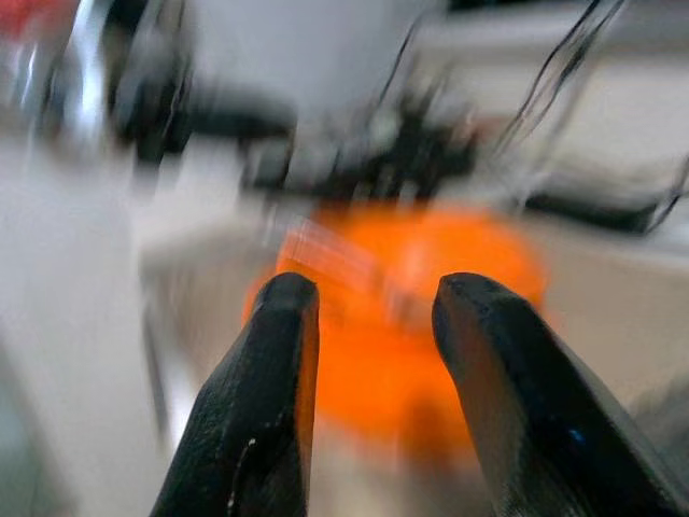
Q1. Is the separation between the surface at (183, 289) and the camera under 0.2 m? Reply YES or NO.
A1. NO.

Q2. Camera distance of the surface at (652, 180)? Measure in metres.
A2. 0.473

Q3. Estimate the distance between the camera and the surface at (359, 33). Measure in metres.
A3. 0.825

